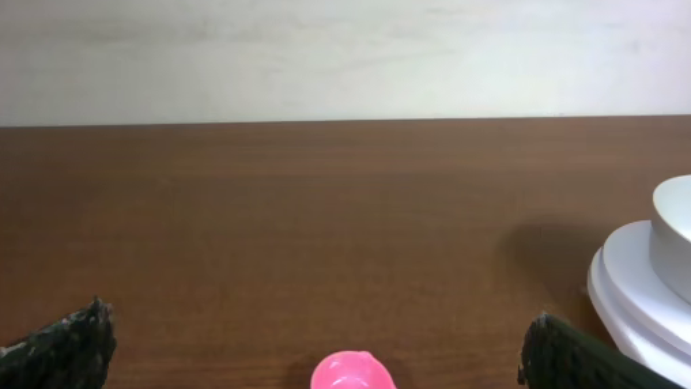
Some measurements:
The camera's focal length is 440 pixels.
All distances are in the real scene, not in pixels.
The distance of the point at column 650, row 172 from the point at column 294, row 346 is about 17 inches.
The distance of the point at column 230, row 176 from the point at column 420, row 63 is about 12 inches.
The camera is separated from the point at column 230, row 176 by 19 inches.
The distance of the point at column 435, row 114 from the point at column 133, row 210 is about 16 inches.
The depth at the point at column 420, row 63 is 23 inches.
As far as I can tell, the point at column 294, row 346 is 12 inches from the camera.
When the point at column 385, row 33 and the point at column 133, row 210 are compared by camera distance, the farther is the point at column 385, row 33.
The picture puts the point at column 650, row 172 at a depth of 20 inches.
